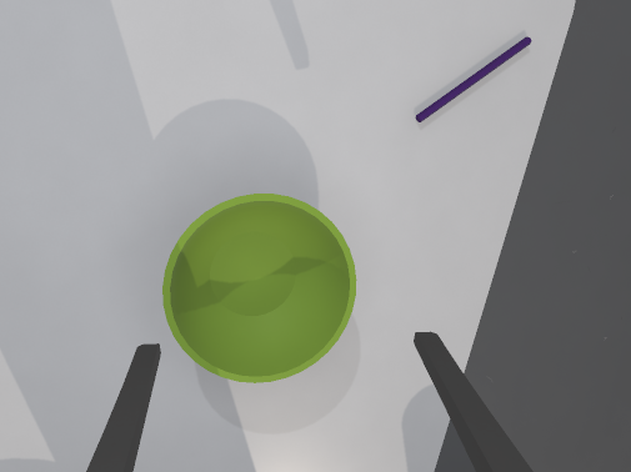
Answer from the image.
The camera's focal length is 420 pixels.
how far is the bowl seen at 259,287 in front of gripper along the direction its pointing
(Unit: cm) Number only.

6.9

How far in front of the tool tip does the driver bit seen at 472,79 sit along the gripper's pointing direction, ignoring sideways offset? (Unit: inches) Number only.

4.5

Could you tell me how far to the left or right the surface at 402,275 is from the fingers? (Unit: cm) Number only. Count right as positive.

6.9

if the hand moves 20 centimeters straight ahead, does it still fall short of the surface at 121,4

no

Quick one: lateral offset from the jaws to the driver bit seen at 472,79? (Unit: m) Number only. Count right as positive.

0.101

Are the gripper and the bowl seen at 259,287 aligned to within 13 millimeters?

no

